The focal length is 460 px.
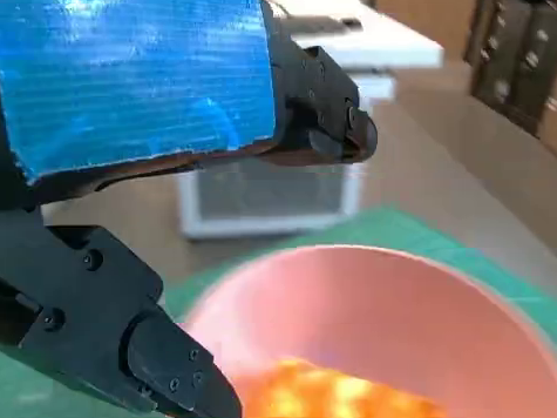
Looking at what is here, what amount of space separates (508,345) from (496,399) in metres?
0.03

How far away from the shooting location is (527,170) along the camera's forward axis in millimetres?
2310

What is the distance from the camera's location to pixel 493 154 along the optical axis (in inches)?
97.49

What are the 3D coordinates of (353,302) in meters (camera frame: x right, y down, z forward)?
(0.053, 0.066, 0.328)

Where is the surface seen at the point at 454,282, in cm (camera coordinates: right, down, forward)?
(11.5, 4.8, 30.1)

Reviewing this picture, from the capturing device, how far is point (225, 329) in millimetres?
267

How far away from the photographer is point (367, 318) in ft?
1.08

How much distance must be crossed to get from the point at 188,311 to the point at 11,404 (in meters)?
0.14

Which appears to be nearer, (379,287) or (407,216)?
(379,287)

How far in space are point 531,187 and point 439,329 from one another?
2.16 meters

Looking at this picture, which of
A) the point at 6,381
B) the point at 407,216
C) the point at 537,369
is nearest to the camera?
the point at 537,369

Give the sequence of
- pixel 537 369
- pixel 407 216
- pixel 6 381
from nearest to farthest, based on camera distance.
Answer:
1. pixel 537 369
2. pixel 6 381
3. pixel 407 216

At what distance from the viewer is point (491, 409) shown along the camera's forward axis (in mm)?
255

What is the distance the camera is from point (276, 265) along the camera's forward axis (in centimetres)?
30.4

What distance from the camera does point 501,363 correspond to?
259 millimetres

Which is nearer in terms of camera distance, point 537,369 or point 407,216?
point 537,369

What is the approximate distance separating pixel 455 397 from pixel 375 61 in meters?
1.03

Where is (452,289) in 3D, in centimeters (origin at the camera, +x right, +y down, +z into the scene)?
(11.4, 5.3, 30.2)

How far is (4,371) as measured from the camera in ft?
1.09

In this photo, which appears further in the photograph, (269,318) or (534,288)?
(534,288)

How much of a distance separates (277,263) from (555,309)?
0.27 meters

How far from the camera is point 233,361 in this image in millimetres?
266

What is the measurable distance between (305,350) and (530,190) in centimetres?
215.4
